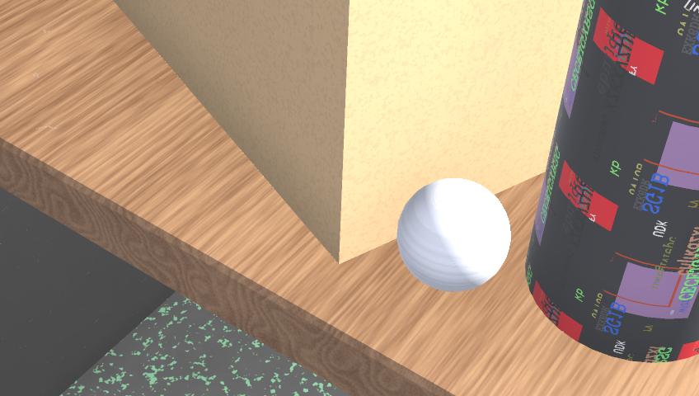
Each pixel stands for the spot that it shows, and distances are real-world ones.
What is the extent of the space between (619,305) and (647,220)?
36 millimetres

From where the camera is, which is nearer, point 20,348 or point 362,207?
point 362,207

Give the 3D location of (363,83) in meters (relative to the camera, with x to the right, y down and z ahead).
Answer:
(0.004, -0.034, 0.307)

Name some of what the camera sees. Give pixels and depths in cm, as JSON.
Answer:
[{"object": "ball", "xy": [453, 234], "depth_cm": 32.3}]

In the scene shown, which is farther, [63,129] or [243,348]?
[243,348]

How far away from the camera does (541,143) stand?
15.04 inches

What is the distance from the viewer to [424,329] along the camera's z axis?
336 mm

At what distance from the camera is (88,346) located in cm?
125.1

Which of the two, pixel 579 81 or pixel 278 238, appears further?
pixel 278 238

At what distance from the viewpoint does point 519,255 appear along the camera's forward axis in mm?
362

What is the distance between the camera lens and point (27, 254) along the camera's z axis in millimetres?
1081

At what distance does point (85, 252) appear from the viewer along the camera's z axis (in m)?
1.16

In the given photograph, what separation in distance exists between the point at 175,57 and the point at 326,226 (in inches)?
4.68

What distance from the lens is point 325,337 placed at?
1.112 feet

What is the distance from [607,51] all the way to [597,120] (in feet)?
0.07

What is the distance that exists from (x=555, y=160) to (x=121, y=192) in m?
0.16

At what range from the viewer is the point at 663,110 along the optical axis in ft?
0.85

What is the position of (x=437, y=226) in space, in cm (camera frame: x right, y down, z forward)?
(2.8, 0.9, 32.4)
